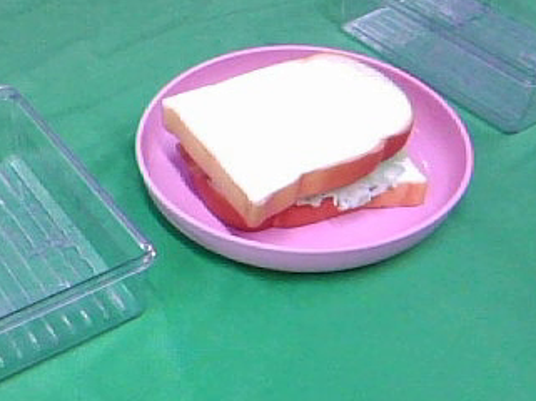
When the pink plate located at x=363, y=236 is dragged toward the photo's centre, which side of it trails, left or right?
right

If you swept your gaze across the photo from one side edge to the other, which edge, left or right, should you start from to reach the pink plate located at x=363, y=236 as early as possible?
right

